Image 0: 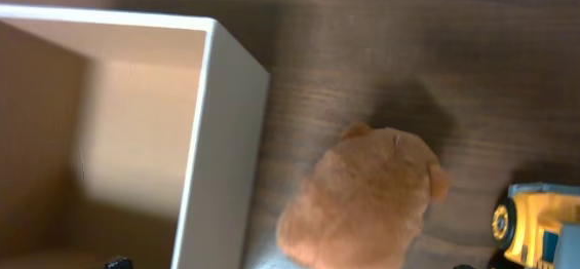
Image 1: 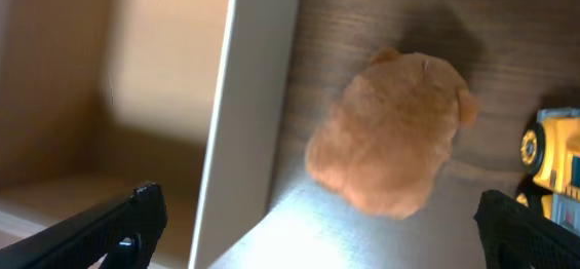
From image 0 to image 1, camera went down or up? down
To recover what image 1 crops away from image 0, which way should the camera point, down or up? up
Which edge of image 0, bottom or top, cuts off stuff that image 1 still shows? bottom
